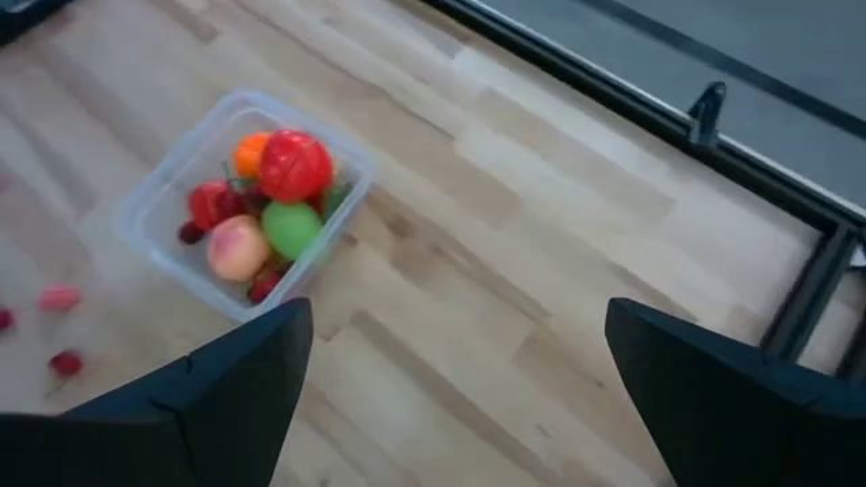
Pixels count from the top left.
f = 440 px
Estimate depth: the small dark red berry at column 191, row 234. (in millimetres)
408 millimeters

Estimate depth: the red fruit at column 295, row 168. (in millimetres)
355 millimeters

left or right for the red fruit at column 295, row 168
left

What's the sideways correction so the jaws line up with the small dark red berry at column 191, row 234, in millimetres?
235 millimeters left

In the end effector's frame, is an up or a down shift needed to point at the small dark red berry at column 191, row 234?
down

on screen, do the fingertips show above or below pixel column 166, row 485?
above

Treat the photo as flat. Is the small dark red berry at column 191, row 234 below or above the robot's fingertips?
above

